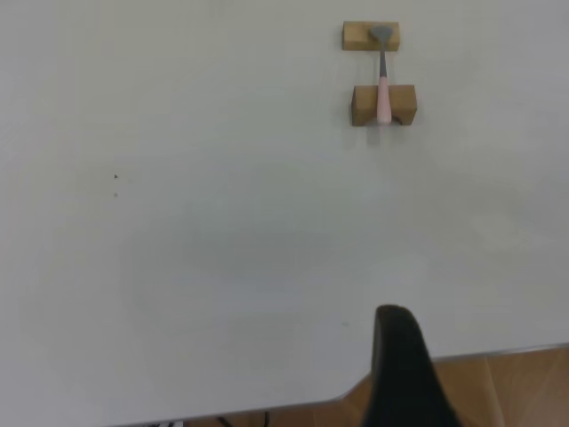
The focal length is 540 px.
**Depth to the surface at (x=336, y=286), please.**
Roughly 19.8 inches.

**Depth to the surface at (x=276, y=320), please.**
Roughly 19.3 inches.

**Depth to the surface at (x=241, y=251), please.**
Roughly 20.4 inches.

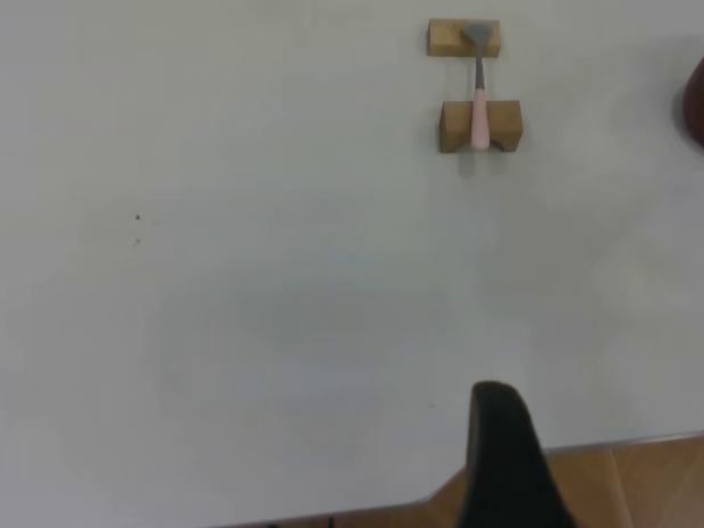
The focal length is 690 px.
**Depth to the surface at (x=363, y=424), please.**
Roughly 18.9 inches.

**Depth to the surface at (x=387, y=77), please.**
Roughly 24.1 inches.

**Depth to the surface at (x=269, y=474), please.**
Roughly 18.4 inches.

